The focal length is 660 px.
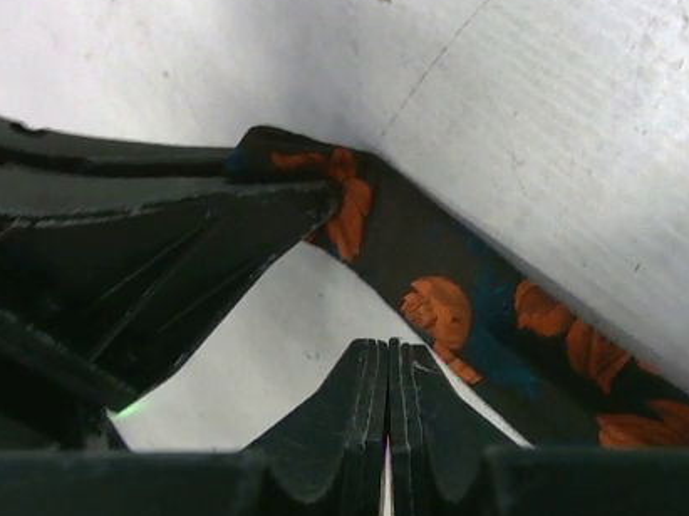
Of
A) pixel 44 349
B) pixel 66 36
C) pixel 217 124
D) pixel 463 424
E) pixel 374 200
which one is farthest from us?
pixel 66 36

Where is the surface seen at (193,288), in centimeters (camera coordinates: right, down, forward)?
(-4.2, 0.9, 18.9)

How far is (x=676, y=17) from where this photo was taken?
119 mm

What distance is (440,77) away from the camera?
166 millimetres

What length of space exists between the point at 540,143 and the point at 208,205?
0.085 metres

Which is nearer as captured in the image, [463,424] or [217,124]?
[463,424]

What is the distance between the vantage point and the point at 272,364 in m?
0.270

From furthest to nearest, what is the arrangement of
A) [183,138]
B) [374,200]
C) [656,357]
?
[183,138], [374,200], [656,357]

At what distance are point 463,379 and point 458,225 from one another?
0.136ft

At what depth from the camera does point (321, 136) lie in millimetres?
207

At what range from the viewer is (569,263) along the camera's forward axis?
152mm

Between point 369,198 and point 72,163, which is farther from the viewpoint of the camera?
point 369,198

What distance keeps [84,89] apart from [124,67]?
5.0 cm

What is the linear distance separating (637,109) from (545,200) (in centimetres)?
3.1

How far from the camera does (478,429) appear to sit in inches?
3.46

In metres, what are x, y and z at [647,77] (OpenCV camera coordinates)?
(0.061, -0.036, 0.126)

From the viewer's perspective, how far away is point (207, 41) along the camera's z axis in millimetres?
240

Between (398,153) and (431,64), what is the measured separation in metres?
0.028

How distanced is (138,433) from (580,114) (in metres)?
0.356

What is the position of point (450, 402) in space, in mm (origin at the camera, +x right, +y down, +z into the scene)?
(16, 22, 99)

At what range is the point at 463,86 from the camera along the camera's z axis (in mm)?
161

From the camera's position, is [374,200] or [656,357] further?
[374,200]

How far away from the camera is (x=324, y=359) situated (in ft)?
0.789
